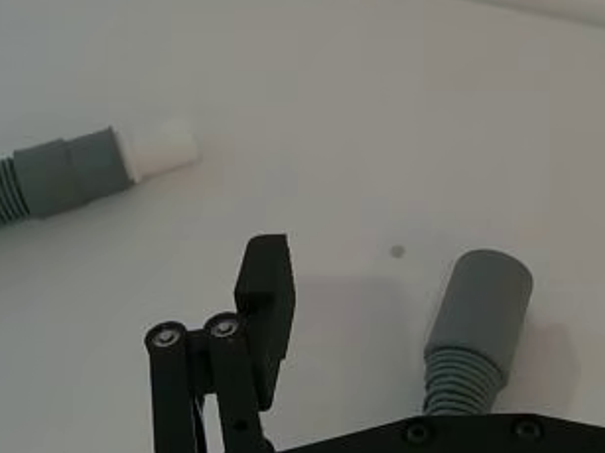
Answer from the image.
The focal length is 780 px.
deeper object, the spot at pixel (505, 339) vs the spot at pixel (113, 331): the spot at pixel (113, 331)
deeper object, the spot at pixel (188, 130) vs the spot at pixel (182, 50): the spot at pixel (182, 50)
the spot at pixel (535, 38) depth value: 14 inches
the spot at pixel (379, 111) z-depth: 13 inches
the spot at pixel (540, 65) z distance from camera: 13 inches
